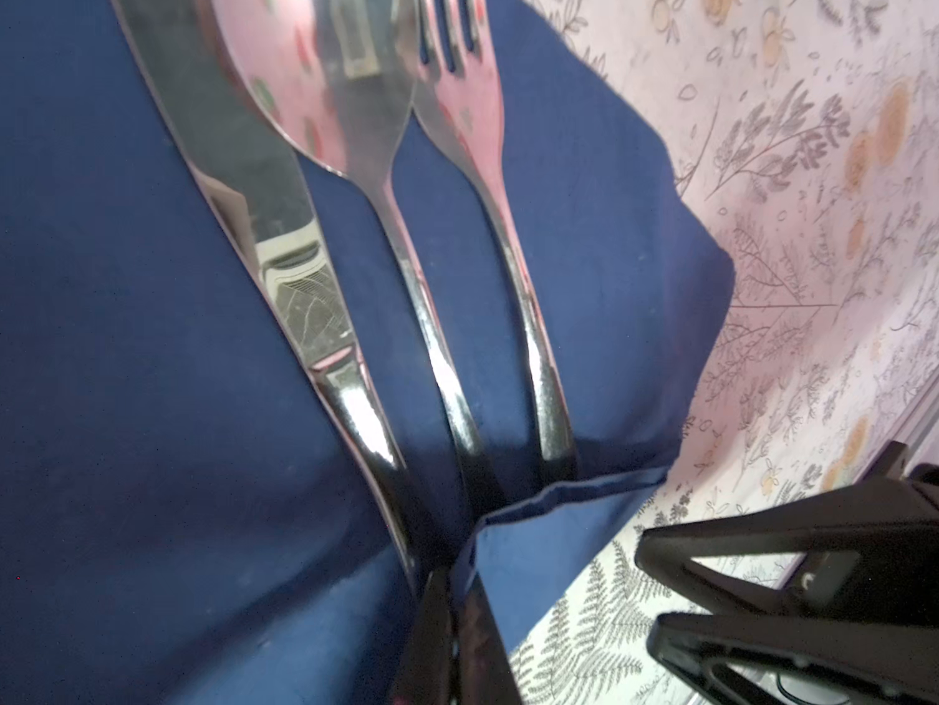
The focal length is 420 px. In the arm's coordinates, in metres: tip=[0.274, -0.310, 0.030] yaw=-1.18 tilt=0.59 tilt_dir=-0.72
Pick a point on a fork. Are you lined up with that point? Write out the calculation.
Fork: pixel (459, 98)
Spot straight below the gripper: (418, 546)
Offset right in the image ≈ 0.008 m
Offset up in the image ≈ 0.099 m
Image right, in the arm's axes = (cos(yaw), sin(yaw)) = (cos(-1.18), sin(-1.18)) = (0.381, -0.925)
Image up, in the arm's axes = (-sin(yaw), cos(yaw)) = (0.925, 0.381)
Move = offset right × image right + offset up × image up = 0.008 × (0.381, -0.925) + 0.099 × (0.925, 0.381) = (0.095, 0.030) m
Goal = tip + move = (0.274, -0.310) + (0.095, 0.030) = (0.369, -0.280) m
Distance to move = √(0.095² + 0.030²) = 0.100 m
Lined up (within 0.02 m)? 0.100 ≥ 0.02, so no
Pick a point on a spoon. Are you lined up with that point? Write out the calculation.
Spoon: pixel (318, 22)
Spot straight below the gripper: (418, 546)
Offset right in the image ≈ -0.020 m
Offset up in the image ≈ 0.106 m
Image right, in the arm's axes = (cos(yaw), sin(yaw)) = (cos(-1.18), sin(-1.18)) = (0.381, -0.925)
Image up, in the arm's axes = (-sin(yaw), cos(yaw)) = (0.925, 0.381)
Move = offset right × image right + offset up × image up = -0.020 × (0.381, -0.925) + 0.106 × (0.925, 0.381) = (0.090, 0.059) m
Goal = tip + move = (0.274, -0.310) + (0.090, 0.059) = (0.364, -0.251) m
Distance to move = √(0.090² + 0.059²) = 0.108 m
Lined up (within 0.02 m)? 0.108 ≥ 0.02, so no
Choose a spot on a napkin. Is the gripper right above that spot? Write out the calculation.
Napkin: pixel (131, 534)
Spot straight below the gripper: (418, 546)
Offset right in the image ≈ -0.057 m
Offset up in the image ≈ 0.024 m
Image right, in the arm's axes = (cos(yaw), sin(yaw)) = (cos(-1.18), sin(-1.18)) = (0.381, -0.925)
Image up, in the arm's axes = (-sin(yaw), cos(yaw)) = (0.925, 0.381)
Move = offset right × image right + offset up × image up = -0.057 × (0.381, -0.925) + 0.024 × (0.925, 0.381) = (0.000, 0.062) m
Goal = tip + move = (0.274, -0.310) + (0.000, 0.062) = (0.274, -0.248) m
Distance to move = √(0.000² + 0.062²) = 0.062 m
Lined up (within 0.02 m)? 0.062 ≥ 0.02, so no
